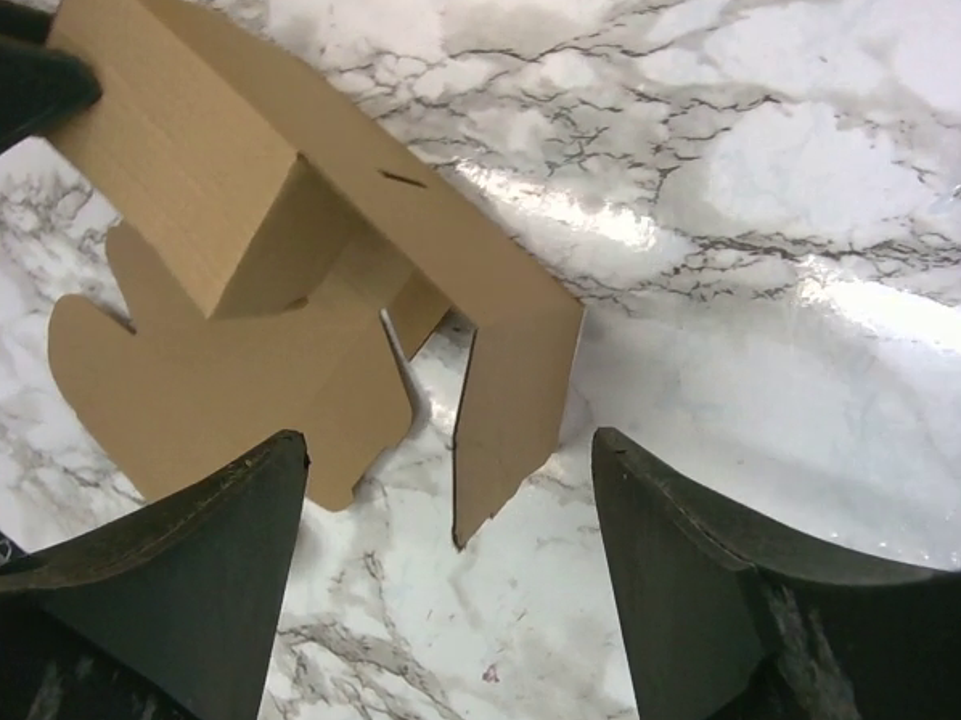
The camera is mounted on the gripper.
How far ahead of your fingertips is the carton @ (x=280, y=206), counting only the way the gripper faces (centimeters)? about 6.0 cm
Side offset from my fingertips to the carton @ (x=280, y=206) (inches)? 1.8 in to the left
